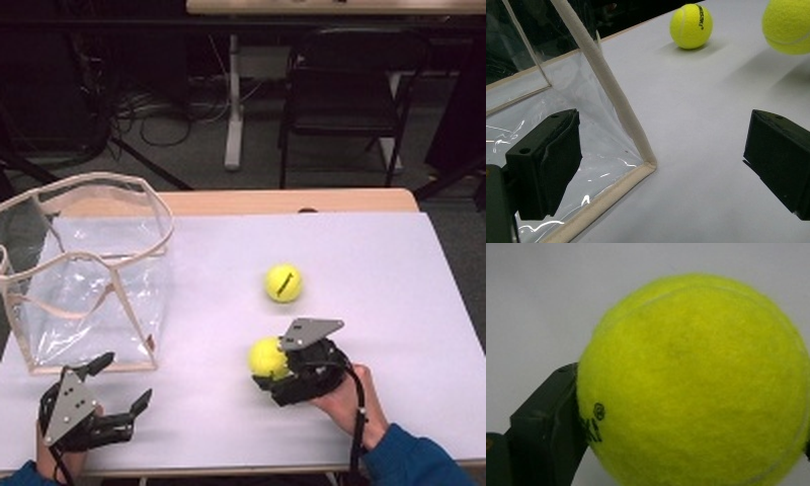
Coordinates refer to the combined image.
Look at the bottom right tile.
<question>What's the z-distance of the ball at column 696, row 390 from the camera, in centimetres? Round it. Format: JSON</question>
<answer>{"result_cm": 6}</answer>
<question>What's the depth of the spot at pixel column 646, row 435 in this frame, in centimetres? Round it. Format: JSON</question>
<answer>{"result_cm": 7}</answer>
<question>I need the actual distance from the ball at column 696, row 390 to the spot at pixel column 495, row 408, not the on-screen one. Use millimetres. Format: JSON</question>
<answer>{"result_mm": 132}</answer>
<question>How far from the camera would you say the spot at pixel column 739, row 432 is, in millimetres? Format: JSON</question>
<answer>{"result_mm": 64}</answer>
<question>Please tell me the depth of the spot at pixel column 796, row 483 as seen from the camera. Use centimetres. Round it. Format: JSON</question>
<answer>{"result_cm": 14}</answer>
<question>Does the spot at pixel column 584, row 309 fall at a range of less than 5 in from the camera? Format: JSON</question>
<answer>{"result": false}</answer>
